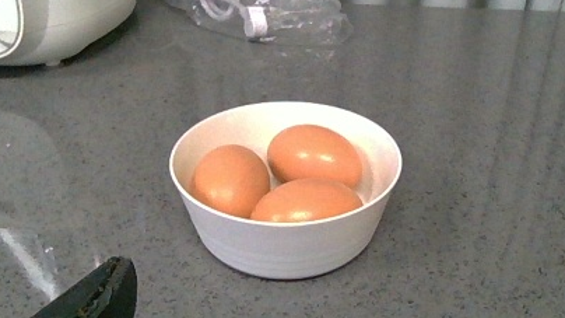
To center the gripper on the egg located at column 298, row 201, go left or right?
Left
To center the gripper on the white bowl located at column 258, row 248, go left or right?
Left
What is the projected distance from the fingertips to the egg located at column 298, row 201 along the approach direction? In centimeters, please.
Around 13.7 cm
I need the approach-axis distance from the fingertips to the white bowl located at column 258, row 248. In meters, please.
Around 0.121 m
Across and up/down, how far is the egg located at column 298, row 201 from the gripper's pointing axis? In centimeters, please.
Left: 1.3 cm; down: 8.0 cm
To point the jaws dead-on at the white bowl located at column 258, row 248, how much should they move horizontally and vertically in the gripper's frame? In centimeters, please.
Left: 3.1 cm; down: 9.5 cm
